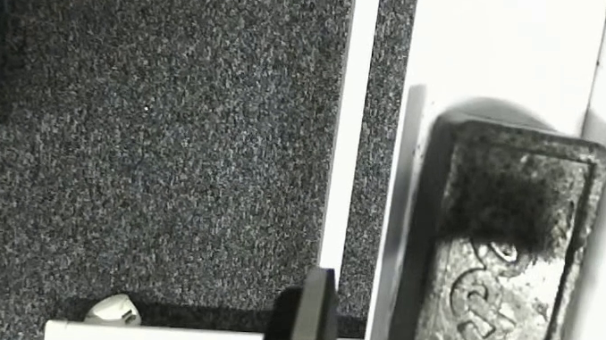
- closer: point <570, 211> or point <28, 21>: point <570, 211>
- depth of the white tray at <513, 46> (inches): 7.6
- estimated depth of the black eraser at <502, 274> (inches): 6.9
- Distance (the white tray at <513, 46>, the black eraser at <502, 274>) (inches): 2.9
